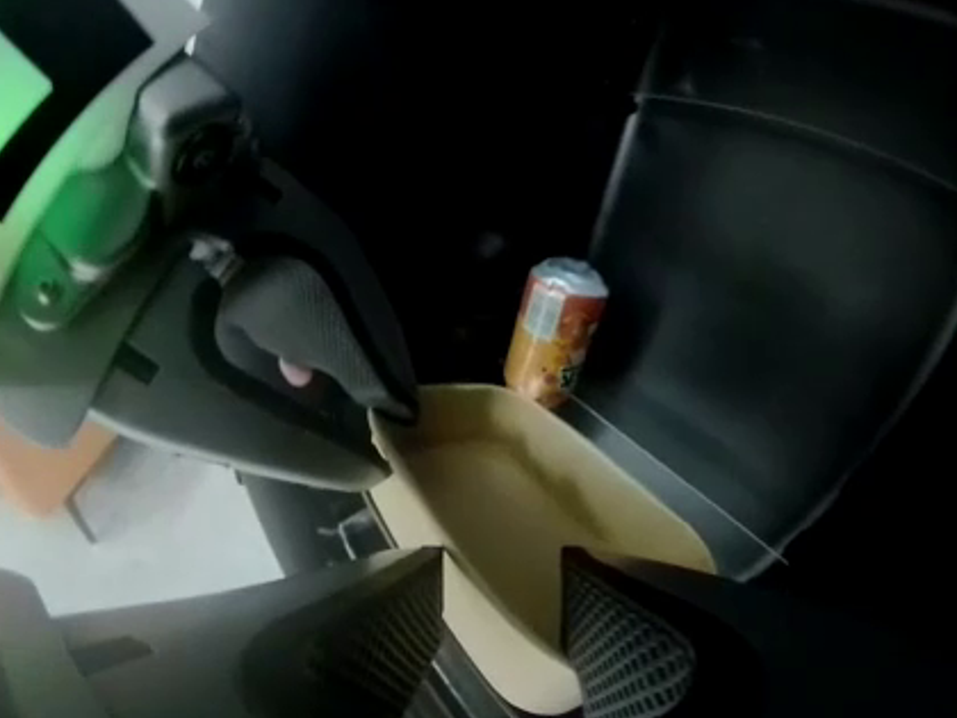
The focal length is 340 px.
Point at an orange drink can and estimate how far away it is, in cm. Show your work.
Position in the image: (557, 333)
Endpoints: (518, 319), (590, 343)
Apparent size = √((590 − 518)² + (343 − 319)²) = 76 px
Actual size ≈ 5.9 cm
Depth = focal length × actual size ÷ apparent size = 340 × 5.9 ÷ 76 = 26.4 cm
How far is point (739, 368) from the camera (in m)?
0.243
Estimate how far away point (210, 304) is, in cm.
7.6
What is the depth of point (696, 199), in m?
0.238
